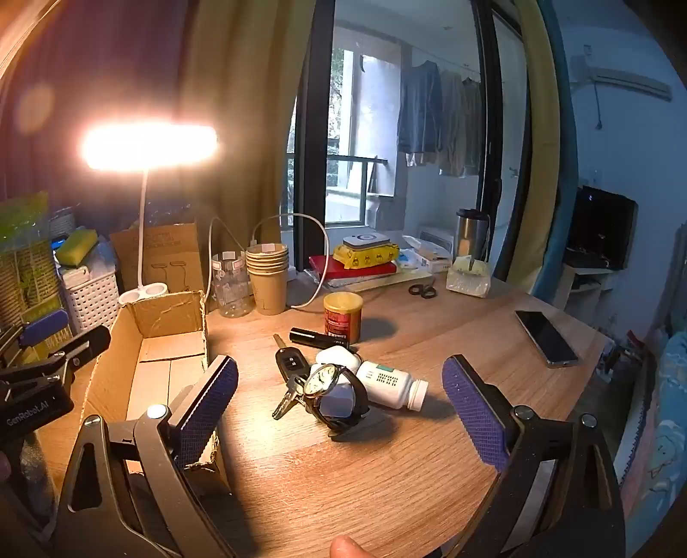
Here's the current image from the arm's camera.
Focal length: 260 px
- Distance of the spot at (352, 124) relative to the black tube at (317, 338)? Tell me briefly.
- That's roughly 270.0 cm.
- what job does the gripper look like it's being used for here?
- probably sorting small items into a box
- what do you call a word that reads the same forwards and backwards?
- it's called a palindrome.
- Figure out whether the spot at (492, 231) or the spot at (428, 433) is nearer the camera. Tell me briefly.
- Pretty sure it's the spot at (428, 433).
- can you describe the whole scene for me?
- a wooden table by a glass door holds a pile of small things, including a watch, keys and a white bottle, with an open cardboard box on the left. a bright lamp, stacked paper cups and some packets sit towards the back, and a phone lies on the right. black gripper jaws with purple pads reach in from the bottom, and clothes are hanging beyond the glass.
